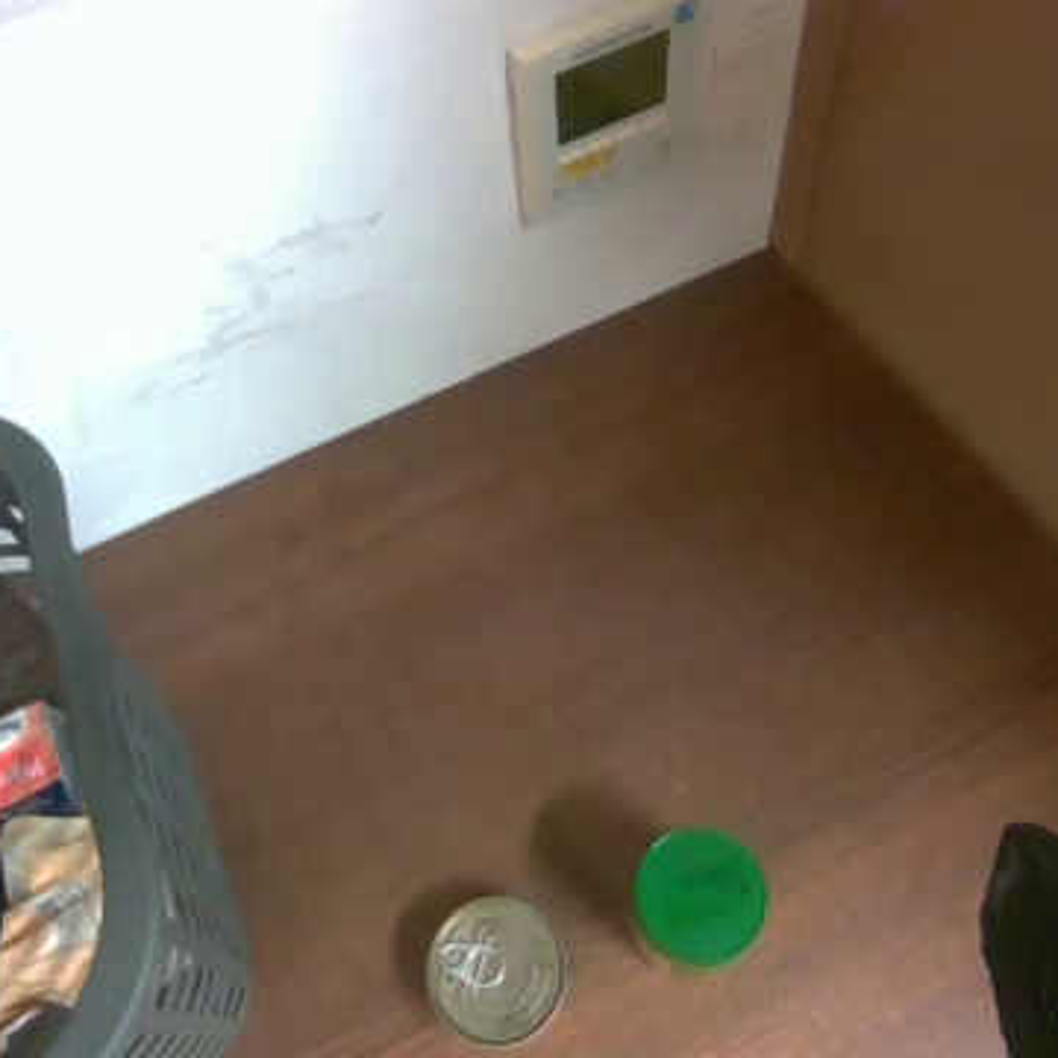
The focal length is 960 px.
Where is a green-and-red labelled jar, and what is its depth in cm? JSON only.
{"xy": [697, 877], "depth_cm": 48.1}
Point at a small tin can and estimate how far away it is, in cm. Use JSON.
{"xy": [495, 956], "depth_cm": 51.8}
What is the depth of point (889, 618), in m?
0.632
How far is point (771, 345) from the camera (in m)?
0.760
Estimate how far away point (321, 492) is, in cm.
72.3
